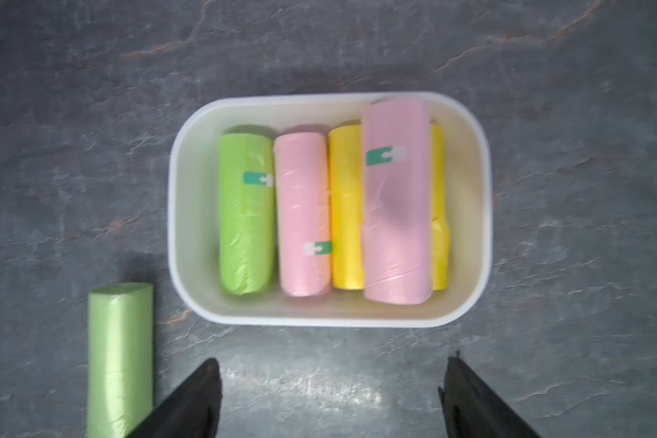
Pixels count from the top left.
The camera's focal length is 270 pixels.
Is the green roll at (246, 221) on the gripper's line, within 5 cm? no
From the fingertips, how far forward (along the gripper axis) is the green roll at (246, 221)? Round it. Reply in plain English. The green roll at (246, 221): 14 cm.
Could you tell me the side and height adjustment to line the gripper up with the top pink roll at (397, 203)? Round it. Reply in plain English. Move the gripper 4 cm to the right and 2 cm up.
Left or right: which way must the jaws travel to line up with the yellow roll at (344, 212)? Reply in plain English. Hmm, right.
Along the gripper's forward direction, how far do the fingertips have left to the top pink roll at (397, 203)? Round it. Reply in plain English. That'd be 11 cm.
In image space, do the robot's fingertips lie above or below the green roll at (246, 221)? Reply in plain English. In the photo, the robot's fingertips are below the green roll at (246, 221).
